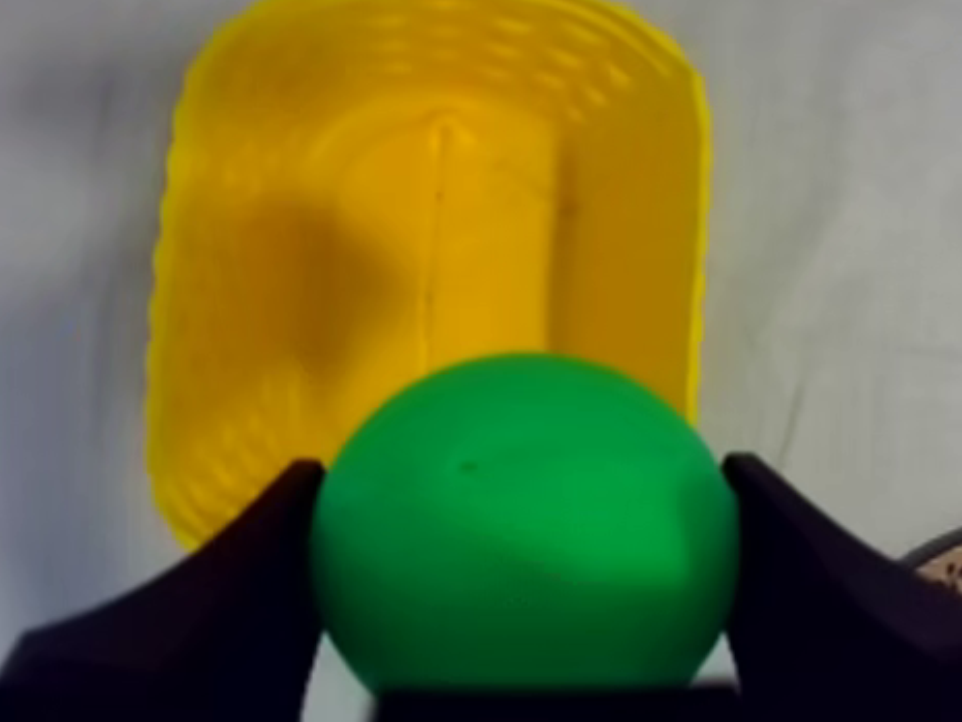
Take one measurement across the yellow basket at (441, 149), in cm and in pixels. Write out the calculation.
True size ~ 18.5 cm
Edges: (156, 255), (700, 255)
Apparent size = 700 - 156 = 544 px
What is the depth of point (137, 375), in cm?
36.6
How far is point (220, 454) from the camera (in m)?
0.280
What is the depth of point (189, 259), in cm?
25.7
